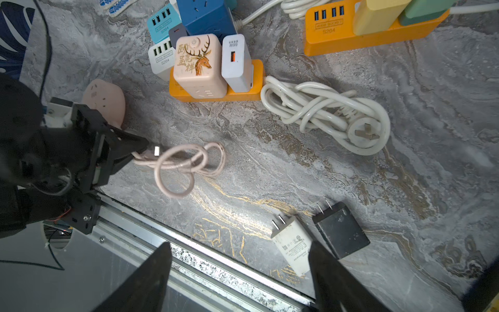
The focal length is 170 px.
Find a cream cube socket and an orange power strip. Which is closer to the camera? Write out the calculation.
Cream cube socket: pixel (198, 55), depth ≈ 21.9 cm
Orange power strip: pixel (330, 36), depth ≈ 24.1 cm
Comparison: 21.9 < 24.1
Closer to the camera: cream cube socket
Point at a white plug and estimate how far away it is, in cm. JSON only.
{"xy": [236, 59], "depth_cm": 21.7}
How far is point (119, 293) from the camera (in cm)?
6.3
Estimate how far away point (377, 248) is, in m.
0.243
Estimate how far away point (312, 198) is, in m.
0.265
